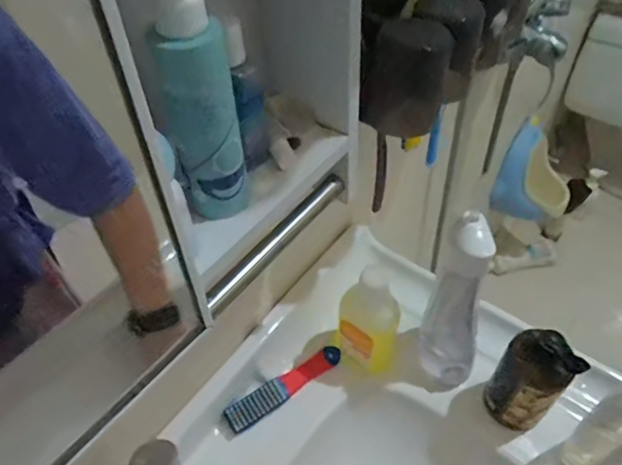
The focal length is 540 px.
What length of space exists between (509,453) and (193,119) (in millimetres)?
503

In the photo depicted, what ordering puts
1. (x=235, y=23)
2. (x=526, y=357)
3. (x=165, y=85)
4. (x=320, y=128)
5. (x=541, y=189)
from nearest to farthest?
(x=165, y=85)
(x=235, y=23)
(x=320, y=128)
(x=526, y=357)
(x=541, y=189)

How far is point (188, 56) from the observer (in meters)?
0.30

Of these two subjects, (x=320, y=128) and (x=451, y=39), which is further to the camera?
(x=451, y=39)

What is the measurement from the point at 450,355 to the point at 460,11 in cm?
36.5

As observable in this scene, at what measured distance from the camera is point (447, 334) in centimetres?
61.3

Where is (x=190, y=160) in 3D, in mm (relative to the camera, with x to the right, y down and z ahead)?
(-76, -46, 340)

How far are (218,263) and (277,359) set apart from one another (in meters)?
0.30

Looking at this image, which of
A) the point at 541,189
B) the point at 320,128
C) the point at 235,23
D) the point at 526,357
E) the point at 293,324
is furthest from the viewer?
the point at 541,189

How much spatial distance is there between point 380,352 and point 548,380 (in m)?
0.22

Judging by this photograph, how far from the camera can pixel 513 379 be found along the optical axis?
1.782ft

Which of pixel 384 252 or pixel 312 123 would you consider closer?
pixel 312 123

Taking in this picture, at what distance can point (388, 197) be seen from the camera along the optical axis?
79.3 cm

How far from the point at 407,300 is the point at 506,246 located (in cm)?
125.2

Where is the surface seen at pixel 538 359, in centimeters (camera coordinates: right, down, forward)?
(21.8, 12.3, 51.7)

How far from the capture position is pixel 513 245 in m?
1.82

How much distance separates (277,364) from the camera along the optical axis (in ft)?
2.09

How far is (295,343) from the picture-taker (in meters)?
0.65

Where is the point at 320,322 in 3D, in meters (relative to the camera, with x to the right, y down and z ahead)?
(0.011, 0.113, 0.669)

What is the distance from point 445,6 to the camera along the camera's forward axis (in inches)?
20.50

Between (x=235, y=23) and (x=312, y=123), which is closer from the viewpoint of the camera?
(x=235, y=23)

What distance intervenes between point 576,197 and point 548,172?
0.13 m

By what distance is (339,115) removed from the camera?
0.43 metres
